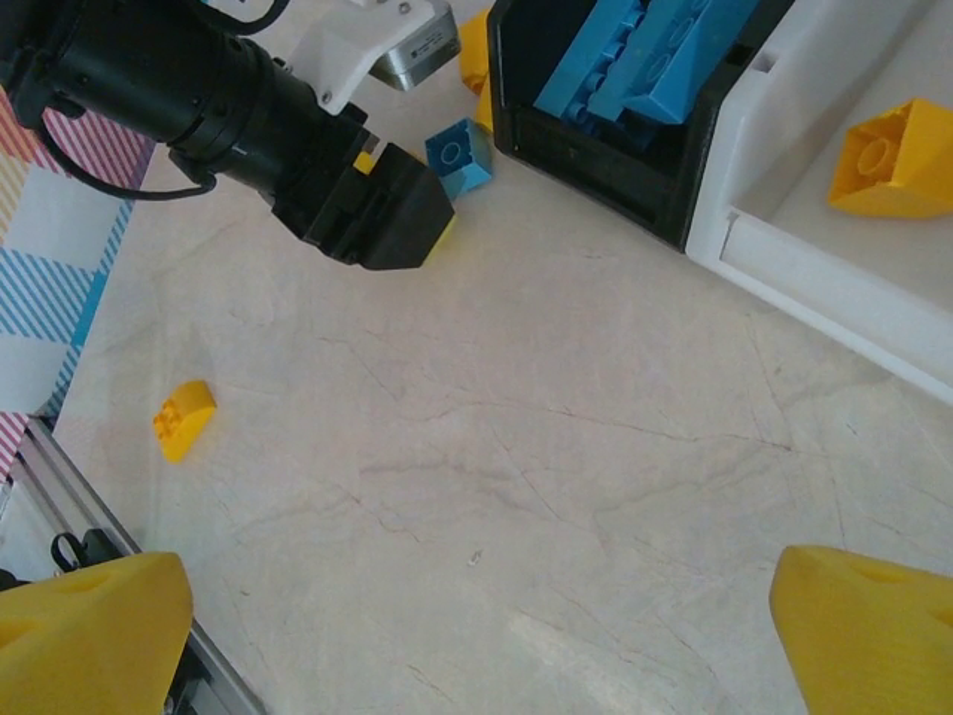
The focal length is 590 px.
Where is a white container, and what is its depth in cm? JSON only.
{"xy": [868, 282], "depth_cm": 18.8}
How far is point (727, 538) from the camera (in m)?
0.240
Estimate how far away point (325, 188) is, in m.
0.272
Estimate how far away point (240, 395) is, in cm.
44.0
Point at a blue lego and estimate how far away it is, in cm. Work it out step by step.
Position in the image: (457, 152)
Edge pixels: (447, 128), (478, 186)
Size in the image = √((478 − 447)² + (186 − 128)²) = 66 px
Physical size ≈ 3.9 cm
Distance from the camera = focal length × physical size ÷ size in the image = 590 × 3.9 ÷ 66 = 34.9 cm
